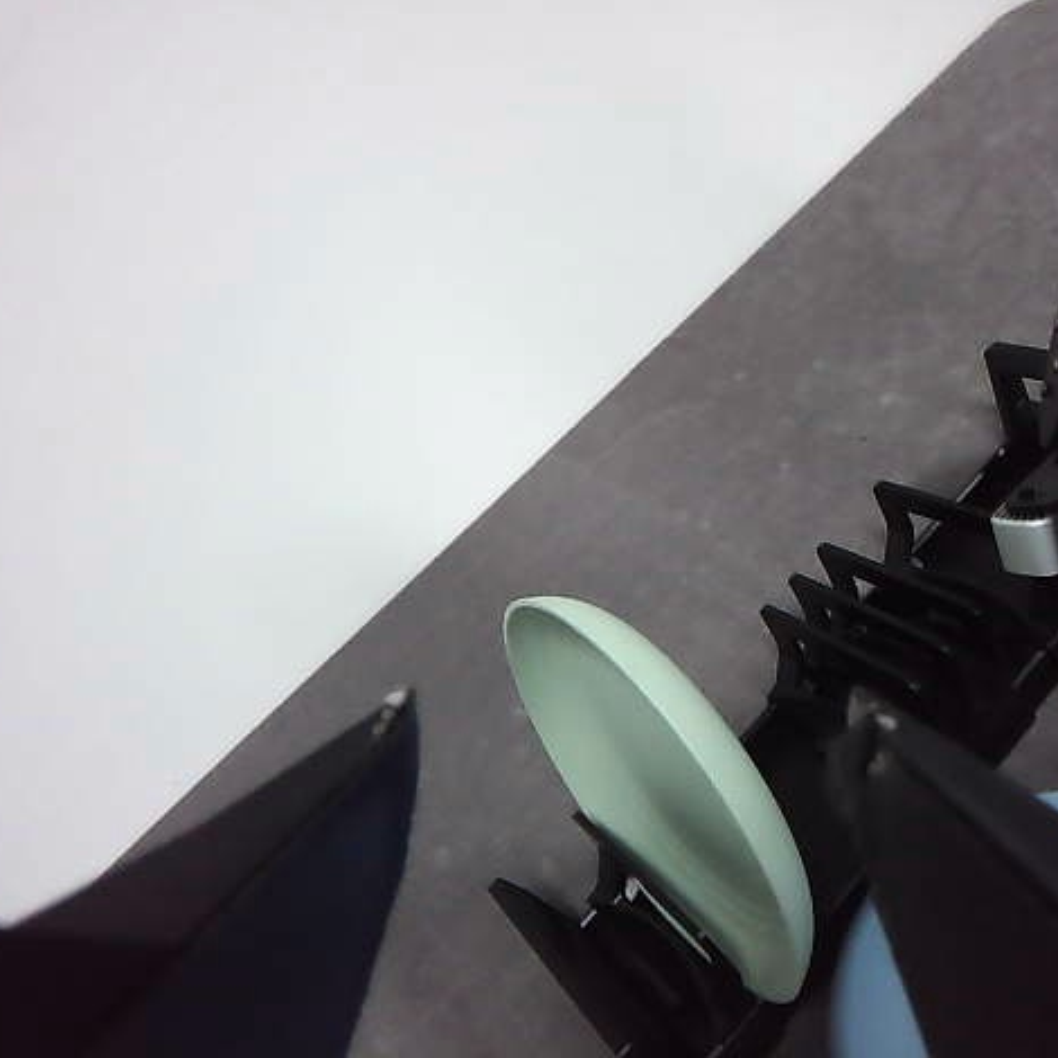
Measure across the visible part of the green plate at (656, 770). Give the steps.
Physical size: about 18.6 cm
Opposite edges: (515, 601), (809, 954)
Apparent size = sqrt((809 - 515)^2 + (954 - 601)^2) = 459 px
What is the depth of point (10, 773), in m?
0.741
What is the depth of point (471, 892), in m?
0.601
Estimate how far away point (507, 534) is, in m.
0.844
